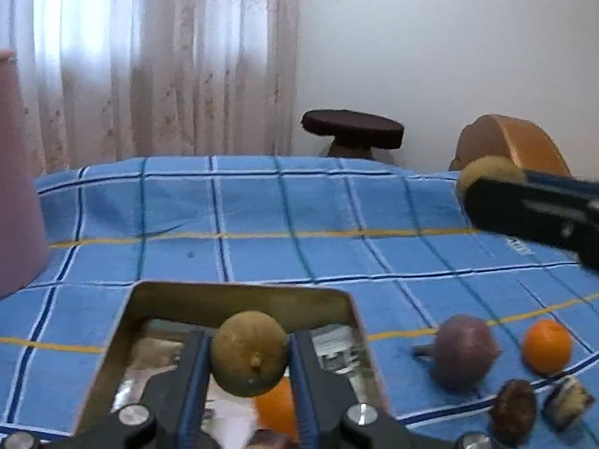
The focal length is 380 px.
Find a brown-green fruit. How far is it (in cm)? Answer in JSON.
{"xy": [250, 351], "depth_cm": 11.0}
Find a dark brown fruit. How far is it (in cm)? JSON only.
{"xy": [515, 410], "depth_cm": 18.0}
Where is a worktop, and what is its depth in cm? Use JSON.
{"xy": [260, 218], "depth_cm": 41.4}
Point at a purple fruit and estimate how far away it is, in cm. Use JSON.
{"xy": [462, 359], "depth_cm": 21.0}
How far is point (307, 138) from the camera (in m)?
2.565
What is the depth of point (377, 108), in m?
2.377
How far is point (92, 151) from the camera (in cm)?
116.5
